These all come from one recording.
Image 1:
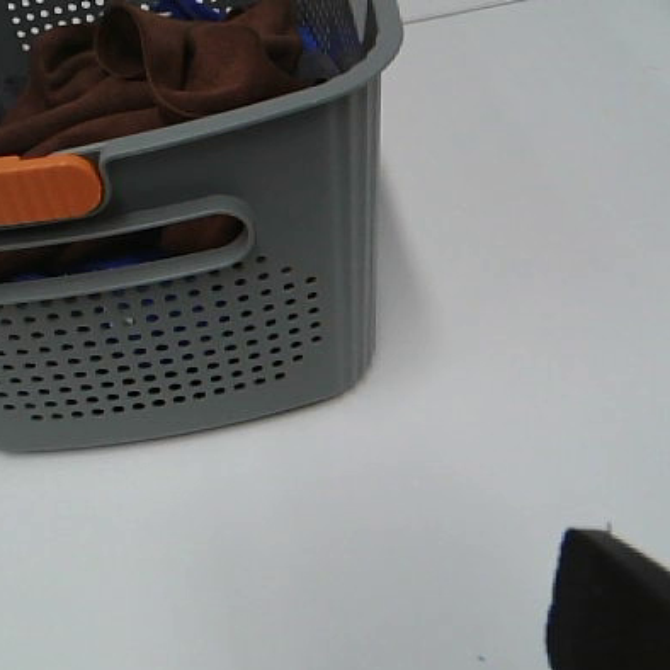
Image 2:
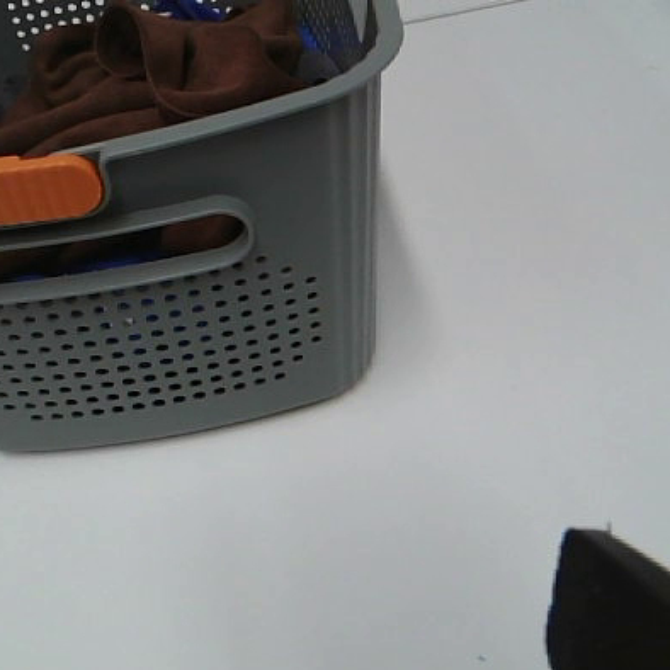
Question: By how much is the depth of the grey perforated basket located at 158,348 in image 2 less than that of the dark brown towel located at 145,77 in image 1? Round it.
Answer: 3 inches

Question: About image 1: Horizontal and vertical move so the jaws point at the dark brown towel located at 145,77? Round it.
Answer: 2 inches to the left, 2 inches up

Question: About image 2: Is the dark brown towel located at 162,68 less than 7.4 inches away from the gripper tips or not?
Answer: no

